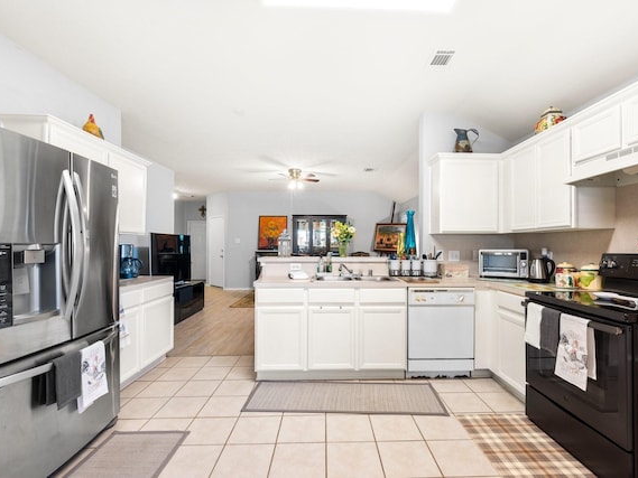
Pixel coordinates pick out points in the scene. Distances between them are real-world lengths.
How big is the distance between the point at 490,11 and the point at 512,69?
691 millimetres

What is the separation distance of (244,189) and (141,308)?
5.46m

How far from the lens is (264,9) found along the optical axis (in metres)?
2.03

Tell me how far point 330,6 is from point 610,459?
2.92 metres

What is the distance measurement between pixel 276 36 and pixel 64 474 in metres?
2.92

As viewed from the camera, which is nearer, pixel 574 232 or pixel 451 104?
pixel 574 232

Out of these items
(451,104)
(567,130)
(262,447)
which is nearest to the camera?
(262,447)

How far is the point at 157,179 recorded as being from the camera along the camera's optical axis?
5.39 metres

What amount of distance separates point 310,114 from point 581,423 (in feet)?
11.1

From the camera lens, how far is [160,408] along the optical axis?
7.54 ft

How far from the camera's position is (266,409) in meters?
2.25

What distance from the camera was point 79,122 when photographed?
2.81 m

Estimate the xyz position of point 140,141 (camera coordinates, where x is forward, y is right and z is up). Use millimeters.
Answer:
(4236, -2351, 1292)

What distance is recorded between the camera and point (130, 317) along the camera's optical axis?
2.56 meters

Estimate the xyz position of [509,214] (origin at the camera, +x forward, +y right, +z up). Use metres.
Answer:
(2.84, 1.77, 0.23)

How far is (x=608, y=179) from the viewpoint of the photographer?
2037 mm

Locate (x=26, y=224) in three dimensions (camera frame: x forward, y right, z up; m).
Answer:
(1.46, -1.32, 0.07)

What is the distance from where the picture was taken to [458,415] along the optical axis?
83.3 inches

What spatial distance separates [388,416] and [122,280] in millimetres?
2560

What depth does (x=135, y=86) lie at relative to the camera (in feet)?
9.46

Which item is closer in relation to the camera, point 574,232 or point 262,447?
point 262,447

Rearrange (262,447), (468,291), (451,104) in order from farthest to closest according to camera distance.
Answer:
(451,104) > (468,291) > (262,447)

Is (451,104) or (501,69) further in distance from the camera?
(451,104)
